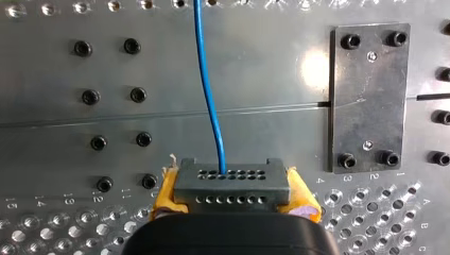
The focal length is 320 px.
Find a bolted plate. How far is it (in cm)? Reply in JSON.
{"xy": [368, 98], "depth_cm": 21.7}
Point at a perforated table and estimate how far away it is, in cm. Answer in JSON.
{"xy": [52, 132], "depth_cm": 21.4}
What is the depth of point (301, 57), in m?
0.212
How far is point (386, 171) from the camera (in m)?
0.236
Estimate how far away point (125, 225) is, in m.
0.234
